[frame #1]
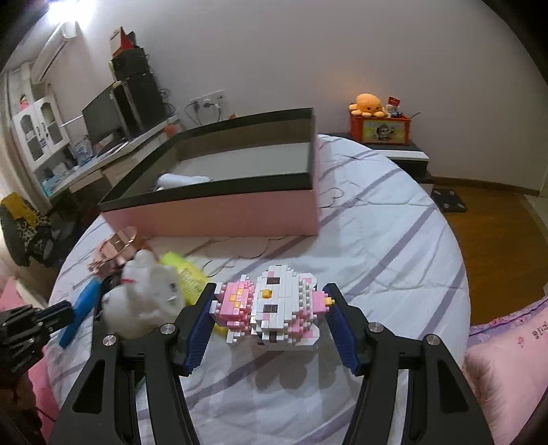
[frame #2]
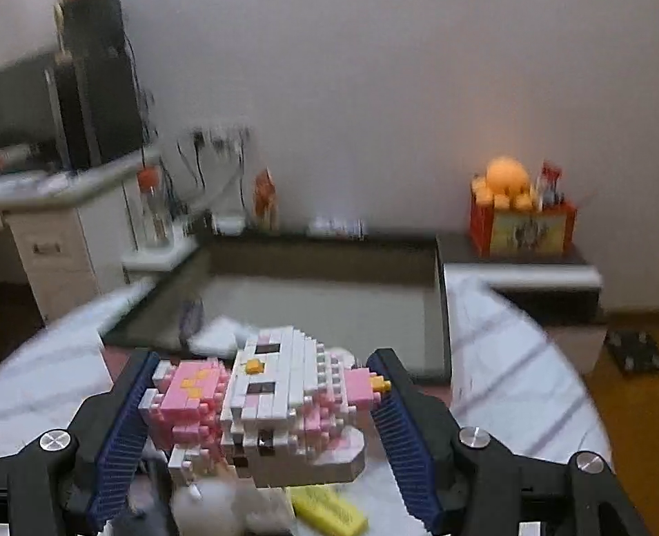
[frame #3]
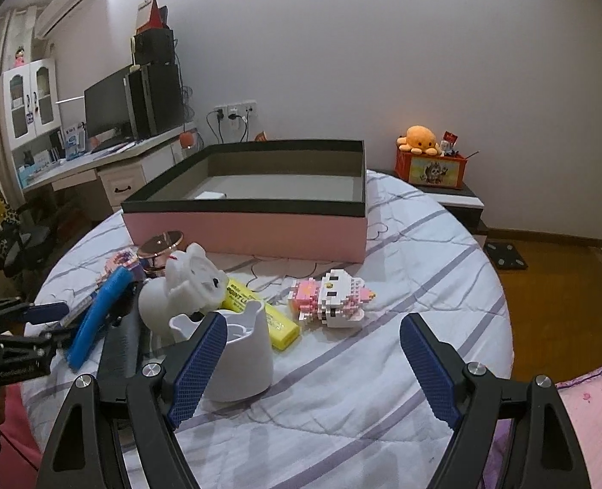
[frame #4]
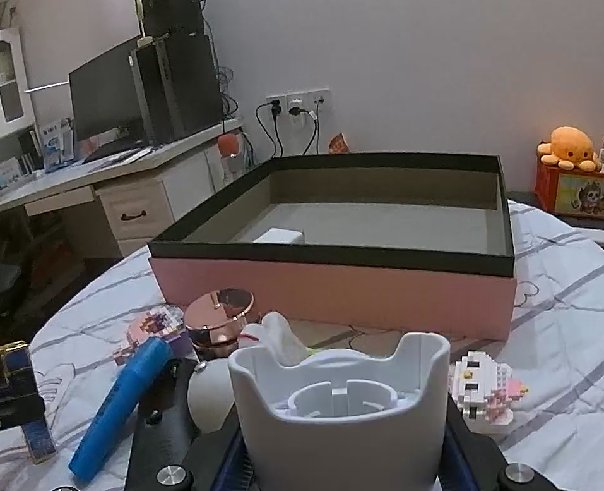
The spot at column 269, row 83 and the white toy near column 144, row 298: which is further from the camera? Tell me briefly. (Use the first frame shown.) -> The spot at column 269, row 83 is the more distant one.
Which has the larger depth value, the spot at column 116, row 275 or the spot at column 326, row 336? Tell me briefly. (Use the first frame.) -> Probably the spot at column 116, row 275.
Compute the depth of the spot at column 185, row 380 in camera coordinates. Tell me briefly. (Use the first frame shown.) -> The spot at column 185, row 380 sits about 10.6 cm away.
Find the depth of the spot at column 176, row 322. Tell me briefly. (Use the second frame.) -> The camera is 42.4 cm from the spot at column 176, row 322.
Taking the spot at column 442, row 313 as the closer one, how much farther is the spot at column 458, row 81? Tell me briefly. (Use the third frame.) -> Approximately 80.5 cm.
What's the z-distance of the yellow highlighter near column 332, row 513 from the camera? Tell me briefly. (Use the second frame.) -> The depth is 22.3 cm.
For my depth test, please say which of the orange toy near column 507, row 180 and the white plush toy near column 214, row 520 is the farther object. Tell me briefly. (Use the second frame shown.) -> The orange toy.
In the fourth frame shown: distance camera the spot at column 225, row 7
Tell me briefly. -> Estimated at 129.6 cm.
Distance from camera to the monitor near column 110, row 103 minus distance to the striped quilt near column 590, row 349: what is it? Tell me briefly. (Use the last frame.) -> The monitor near column 110, row 103 sits 129.2 cm further back.
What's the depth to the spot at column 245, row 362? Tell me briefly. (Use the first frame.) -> It's about 11.1 cm away.
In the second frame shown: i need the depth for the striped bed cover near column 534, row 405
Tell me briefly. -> The camera is 30.2 cm from the striped bed cover near column 534, row 405.
